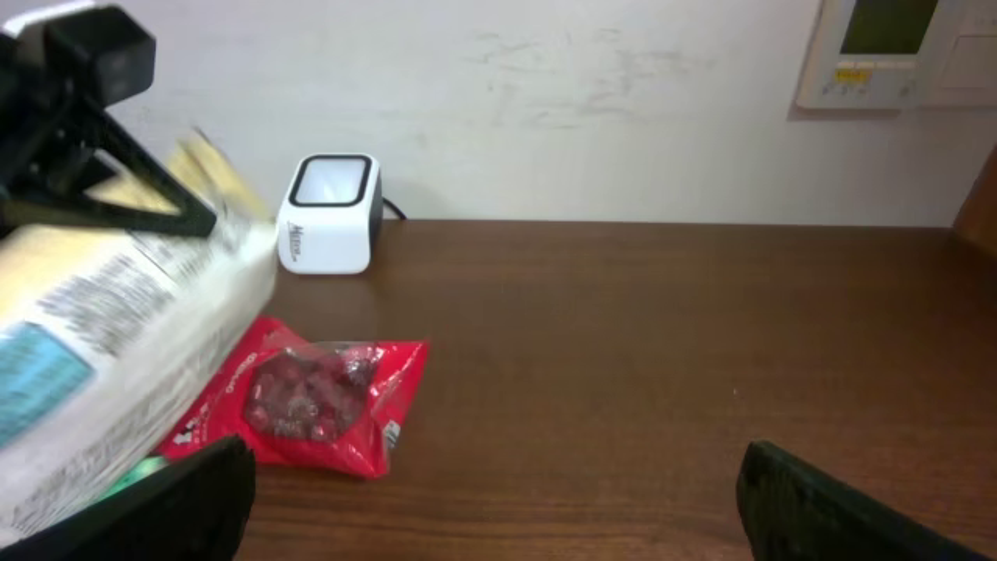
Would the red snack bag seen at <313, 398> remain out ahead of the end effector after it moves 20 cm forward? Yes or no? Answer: no
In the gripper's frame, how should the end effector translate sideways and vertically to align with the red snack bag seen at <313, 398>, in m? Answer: left 0.104 m, down 0.111 m
